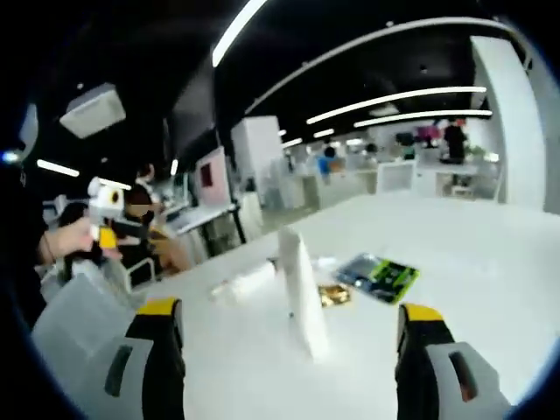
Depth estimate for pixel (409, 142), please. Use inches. 138.7 inches
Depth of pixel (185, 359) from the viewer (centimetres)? 20.4 centimetres
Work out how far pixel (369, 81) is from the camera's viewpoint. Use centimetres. 291.4 centimetres
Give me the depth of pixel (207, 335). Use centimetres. 26.2 centimetres
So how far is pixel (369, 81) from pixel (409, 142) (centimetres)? 171.5 centimetres
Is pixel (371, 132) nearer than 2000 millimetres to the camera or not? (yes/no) no
